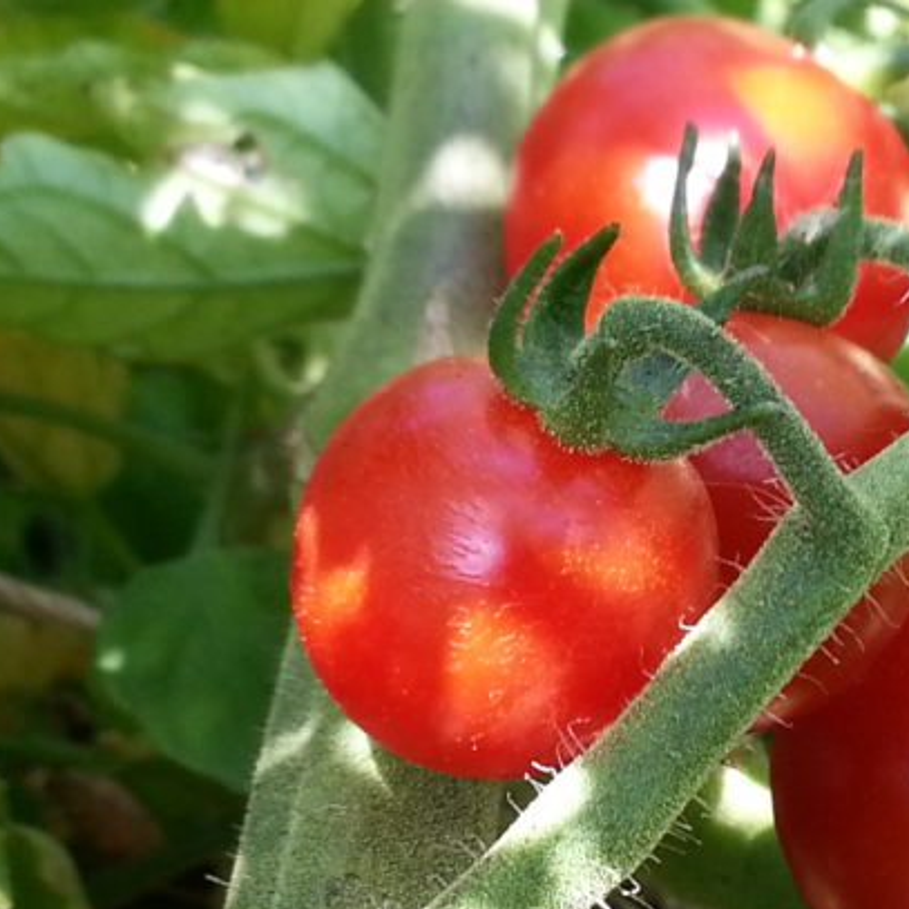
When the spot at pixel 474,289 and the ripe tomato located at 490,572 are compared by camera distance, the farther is the spot at pixel 474,289.
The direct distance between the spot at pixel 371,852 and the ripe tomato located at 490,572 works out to 0.023 meters.
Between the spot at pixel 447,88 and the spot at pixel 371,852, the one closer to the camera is the spot at pixel 371,852.
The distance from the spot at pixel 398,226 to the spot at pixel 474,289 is 0.011 meters.
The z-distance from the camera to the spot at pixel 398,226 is 0.234 meters.
